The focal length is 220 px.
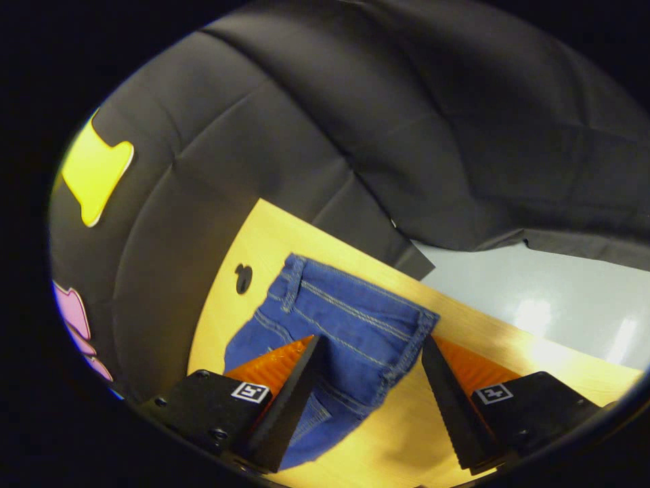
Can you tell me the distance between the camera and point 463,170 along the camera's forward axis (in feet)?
1.340

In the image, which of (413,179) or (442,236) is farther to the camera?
(442,236)

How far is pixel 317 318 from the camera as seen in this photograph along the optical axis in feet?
0.554

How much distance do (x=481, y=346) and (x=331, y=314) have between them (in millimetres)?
114

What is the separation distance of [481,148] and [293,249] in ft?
1.434

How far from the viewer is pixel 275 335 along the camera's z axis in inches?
7.27

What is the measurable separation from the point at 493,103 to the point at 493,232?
18.58 inches

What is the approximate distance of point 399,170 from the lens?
49.1cm

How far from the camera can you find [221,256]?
0.433 meters

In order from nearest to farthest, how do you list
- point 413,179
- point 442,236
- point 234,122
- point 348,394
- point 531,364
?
point 531,364, point 348,394, point 234,122, point 413,179, point 442,236

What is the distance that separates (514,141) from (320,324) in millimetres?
486

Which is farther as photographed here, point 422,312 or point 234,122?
point 234,122

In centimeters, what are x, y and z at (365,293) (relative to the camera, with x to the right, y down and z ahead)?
(3.0, 4.1, 15.4)

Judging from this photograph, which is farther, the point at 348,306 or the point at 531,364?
the point at 348,306

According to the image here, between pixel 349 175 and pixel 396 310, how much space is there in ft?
1.664

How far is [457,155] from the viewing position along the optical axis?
0.380 meters

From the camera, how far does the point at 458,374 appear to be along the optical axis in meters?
0.070

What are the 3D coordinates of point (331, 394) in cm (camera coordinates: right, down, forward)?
(-0.2, 12.5, 12.4)

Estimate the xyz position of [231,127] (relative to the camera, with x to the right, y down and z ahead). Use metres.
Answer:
(-0.196, -0.255, 0.339)

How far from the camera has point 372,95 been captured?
1.052ft

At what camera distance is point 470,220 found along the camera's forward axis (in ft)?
1.822

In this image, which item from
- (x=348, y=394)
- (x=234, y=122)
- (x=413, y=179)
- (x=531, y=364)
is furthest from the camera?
(x=413, y=179)

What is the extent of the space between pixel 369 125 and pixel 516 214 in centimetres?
46.6
